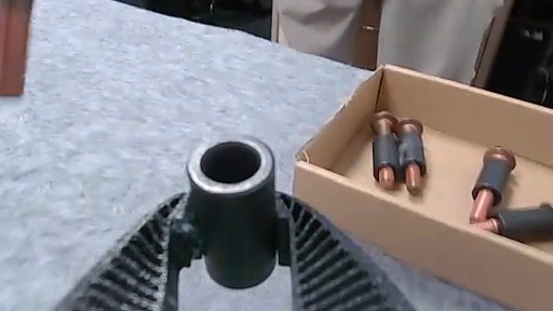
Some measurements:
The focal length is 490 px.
The real width of the sleeve is roughly 20 millimeters.
